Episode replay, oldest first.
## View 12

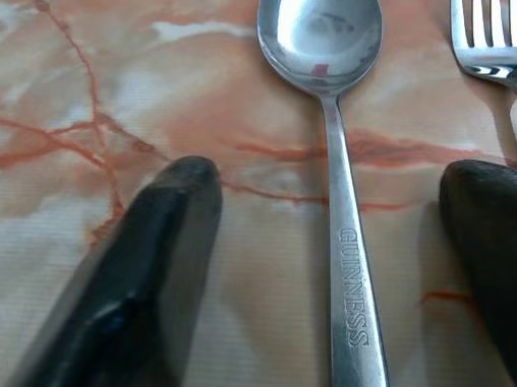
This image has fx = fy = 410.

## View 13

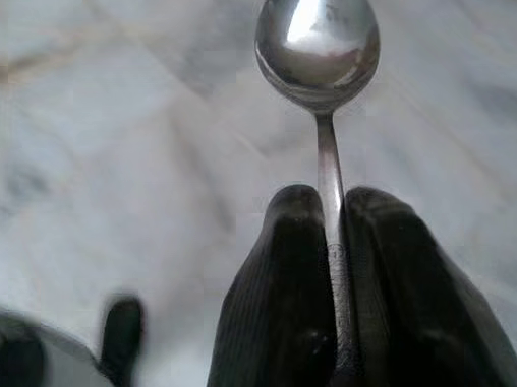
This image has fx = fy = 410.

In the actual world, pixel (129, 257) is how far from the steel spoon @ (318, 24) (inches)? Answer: approximately 24.3in
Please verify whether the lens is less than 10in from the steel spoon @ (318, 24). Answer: yes
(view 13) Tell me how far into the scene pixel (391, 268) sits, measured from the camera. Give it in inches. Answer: approximately 2.5in
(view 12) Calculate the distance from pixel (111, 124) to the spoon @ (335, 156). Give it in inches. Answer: approximately 2.7in
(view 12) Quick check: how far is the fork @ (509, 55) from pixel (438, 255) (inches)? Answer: approximately 3.0in
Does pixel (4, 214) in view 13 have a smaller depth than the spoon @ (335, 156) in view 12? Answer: no
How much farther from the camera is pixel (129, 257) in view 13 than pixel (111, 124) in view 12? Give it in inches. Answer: 21.5in
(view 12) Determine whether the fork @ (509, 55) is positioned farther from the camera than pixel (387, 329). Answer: yes
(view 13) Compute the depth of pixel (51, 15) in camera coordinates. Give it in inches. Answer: approximately 33.1in
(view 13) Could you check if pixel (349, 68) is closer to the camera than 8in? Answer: yes
